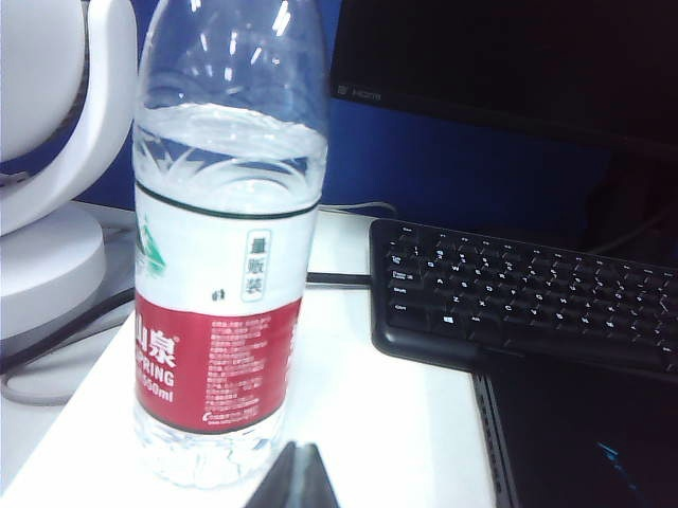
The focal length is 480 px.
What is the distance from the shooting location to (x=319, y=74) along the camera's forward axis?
0.155 meters

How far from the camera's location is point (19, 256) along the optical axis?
1.026 feet

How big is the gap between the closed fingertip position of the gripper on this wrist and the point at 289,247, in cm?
7.6

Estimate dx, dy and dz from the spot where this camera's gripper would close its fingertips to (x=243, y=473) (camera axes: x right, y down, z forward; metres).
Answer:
(-0.033, 0.050, 0.101)

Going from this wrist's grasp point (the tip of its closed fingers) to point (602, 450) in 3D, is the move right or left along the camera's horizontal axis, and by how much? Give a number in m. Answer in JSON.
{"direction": "right", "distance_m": 0.136}

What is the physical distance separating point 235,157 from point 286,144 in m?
0.016

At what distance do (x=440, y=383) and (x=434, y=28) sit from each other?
0.237m

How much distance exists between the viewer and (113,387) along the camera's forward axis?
0.242 meters

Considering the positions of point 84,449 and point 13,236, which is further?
point 13,236

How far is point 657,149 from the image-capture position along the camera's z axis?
368 mm

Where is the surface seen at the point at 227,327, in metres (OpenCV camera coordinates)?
(-0.040, 0.024, 0.159)

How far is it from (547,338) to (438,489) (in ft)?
0.400

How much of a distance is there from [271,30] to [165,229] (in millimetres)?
66

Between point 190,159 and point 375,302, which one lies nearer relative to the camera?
point 190,159

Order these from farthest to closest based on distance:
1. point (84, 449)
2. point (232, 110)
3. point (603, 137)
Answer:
point (603, 137), point (84, 449), point (232, 110)

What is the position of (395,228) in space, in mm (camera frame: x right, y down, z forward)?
(39, -22, 391)

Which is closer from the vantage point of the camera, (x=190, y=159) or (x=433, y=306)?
(x=190, y=159)

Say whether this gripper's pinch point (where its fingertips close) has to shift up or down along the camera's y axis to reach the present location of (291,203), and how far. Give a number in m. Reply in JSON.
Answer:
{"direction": "up", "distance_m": 0.054}

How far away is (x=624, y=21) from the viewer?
0.323m

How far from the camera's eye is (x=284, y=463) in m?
0.088

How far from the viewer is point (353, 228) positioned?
0.488 metres

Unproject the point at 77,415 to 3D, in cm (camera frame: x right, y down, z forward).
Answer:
(-12.5, 7.4, 22.4)

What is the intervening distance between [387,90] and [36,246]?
26.6cm

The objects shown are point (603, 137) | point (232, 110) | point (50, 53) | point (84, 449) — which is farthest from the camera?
point (603, 137)

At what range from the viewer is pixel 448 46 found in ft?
1.101

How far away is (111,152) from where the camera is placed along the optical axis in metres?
0.337

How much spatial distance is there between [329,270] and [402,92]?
150 mm
